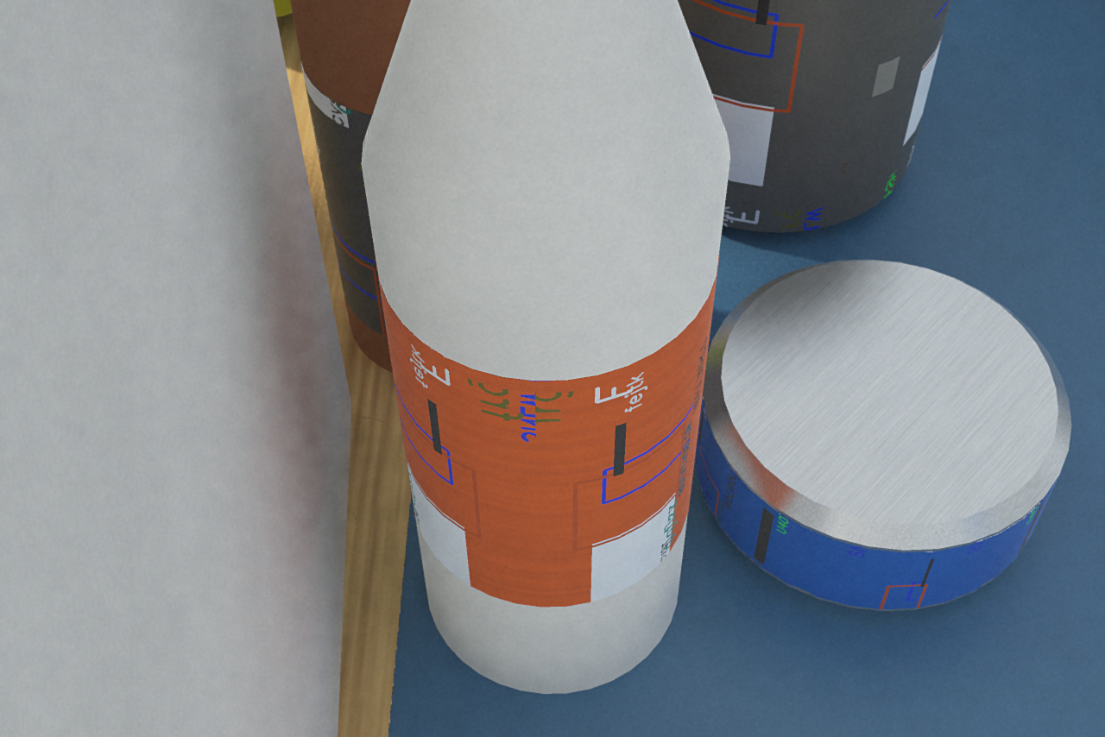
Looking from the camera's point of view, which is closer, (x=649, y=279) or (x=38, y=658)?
(x=38, y=658)

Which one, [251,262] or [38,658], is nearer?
[38,658]

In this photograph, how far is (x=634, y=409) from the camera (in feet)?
0.81

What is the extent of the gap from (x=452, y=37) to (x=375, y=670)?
17.3 cm

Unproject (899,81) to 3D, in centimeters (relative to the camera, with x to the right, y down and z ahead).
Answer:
(8.9, -7.4, 37.4)

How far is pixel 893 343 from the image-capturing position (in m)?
0.34

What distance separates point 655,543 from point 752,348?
0.07 m

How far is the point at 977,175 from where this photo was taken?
0.43m

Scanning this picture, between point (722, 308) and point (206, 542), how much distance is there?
224mm

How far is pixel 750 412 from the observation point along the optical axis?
13.03 inches

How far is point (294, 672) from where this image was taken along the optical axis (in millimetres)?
265

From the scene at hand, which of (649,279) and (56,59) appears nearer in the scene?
(56,59)

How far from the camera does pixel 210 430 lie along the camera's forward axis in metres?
0.20

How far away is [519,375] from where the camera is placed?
236 millimetres

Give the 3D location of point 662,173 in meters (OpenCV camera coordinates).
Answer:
(0.016, -0.029, 0.215)

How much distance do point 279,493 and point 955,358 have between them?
0.548 ft

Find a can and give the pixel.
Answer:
[879,433]

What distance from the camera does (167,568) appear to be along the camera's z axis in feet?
0.57
